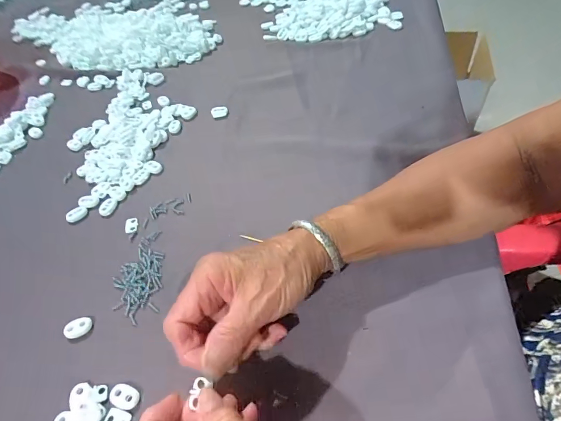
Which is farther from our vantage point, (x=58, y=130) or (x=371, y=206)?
(x=58, y=130)

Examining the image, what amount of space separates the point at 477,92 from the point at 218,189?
77.9cm

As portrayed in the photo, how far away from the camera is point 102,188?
428 mm

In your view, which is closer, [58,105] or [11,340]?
[11,340]

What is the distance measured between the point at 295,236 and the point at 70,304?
36.1 centimetres

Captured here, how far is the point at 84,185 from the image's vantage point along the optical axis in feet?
1.457

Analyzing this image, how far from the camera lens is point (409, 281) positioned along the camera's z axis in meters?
0.319

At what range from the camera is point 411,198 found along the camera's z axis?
0.303 m

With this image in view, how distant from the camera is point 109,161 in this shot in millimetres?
452

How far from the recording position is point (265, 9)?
2.308 ft

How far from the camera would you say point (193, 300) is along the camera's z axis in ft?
0.812

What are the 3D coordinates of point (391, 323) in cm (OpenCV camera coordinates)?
(8.7, 8.9, 29.6)

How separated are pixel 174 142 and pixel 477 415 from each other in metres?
0.416

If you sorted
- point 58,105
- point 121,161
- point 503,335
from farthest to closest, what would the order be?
point 58,105, point 121,161, point 503,335

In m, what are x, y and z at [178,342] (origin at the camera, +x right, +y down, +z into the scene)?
(-0.066, 0.086, 0.243)

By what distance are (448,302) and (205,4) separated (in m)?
0.702

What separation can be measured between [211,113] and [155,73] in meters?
0.143

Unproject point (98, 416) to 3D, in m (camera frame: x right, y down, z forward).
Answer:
(-0.131, 0.148, 0.272)

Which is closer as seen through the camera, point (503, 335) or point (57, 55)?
point (503, 335)

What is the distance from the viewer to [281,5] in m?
0.699

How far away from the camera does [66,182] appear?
0.446 metres

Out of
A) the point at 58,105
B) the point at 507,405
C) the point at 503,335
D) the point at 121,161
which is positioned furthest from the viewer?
the point at 58,105

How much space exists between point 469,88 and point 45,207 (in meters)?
0.902
